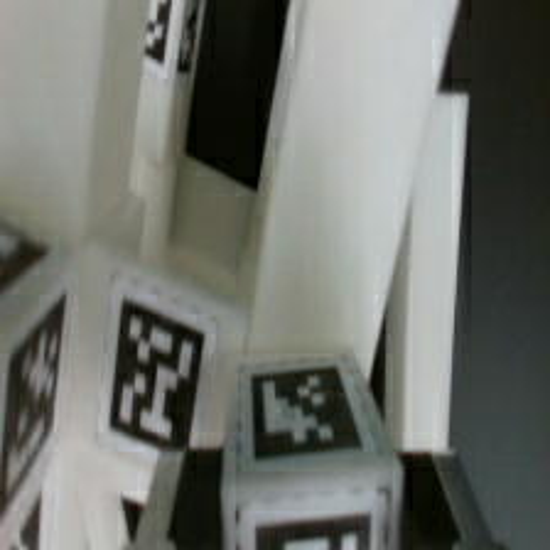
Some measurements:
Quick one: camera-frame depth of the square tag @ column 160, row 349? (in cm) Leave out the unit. 9
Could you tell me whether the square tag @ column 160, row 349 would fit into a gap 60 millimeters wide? yes
